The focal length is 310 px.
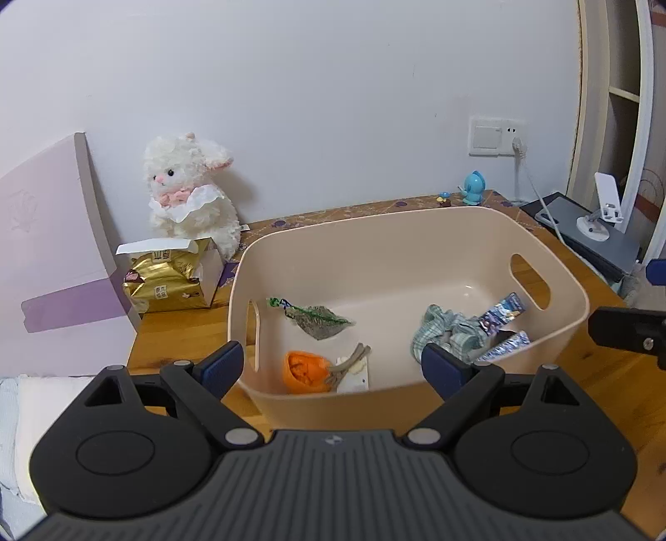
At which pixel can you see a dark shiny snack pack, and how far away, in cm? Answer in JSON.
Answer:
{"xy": [501, 312], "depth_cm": 28.8}

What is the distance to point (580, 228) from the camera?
556 mm

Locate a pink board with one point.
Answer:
[50,249]

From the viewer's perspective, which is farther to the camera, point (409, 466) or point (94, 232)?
point (94, 232)

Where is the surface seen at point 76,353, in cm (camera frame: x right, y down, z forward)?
(-63.5, 20.0, 54.9)

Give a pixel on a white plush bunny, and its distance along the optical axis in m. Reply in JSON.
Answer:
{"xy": [187, 191], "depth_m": 0.437}

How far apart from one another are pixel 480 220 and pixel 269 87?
1.332 ft

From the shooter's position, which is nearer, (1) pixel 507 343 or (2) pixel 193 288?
(1) pixel 507 343

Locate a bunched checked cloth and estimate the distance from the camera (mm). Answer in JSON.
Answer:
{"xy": [446, 333], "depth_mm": 295}

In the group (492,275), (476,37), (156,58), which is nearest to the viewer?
(492,275)

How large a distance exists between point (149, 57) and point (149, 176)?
0.23m

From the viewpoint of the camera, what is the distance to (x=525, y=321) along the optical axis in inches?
11.47

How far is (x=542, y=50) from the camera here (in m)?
0.47

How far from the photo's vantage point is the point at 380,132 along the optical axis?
550 mm

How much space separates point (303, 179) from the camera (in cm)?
57.7

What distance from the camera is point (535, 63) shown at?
487 millimetres

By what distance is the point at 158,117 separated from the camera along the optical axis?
444 millimetres

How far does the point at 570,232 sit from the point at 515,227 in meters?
0.42

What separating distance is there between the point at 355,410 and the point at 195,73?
1.807 feet

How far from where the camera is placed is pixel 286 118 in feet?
1.65

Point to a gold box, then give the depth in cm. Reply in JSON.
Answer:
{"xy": [166, 279], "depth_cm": 39.3}

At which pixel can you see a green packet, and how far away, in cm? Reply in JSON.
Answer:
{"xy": [318, 321], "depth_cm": 33.2}

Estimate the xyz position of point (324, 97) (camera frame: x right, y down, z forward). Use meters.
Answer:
(-0.019, -0.310, 0.492)
